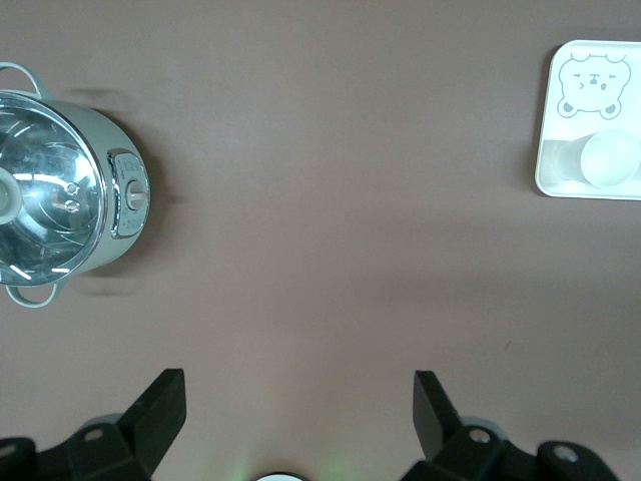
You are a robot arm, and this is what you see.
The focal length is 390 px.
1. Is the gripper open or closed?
It is open
2. Tell me the distance from the viewpoint to the tray near 550,131. (in m) Leave out the unit.
0.577
3. Let me know whether the cup near 610,159 is farther from the camera than 0.3 m.
Yes
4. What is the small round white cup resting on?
The cup is resting on the white tray.
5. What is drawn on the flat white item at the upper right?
A bear face outline
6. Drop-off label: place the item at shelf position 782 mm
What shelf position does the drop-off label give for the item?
The label gives a shelf position of 782 mm.
